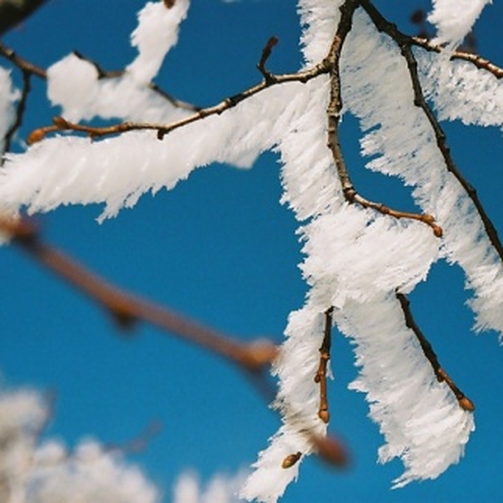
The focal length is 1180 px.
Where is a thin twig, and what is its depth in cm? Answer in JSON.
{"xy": [324, 367], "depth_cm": 33.6}
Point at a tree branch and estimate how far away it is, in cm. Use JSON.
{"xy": [433, 355], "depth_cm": 35.0}
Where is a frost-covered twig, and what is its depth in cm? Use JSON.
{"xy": [466, 183], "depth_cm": 37.7}
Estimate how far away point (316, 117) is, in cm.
36.5
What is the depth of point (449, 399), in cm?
34.9
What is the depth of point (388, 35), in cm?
39.4
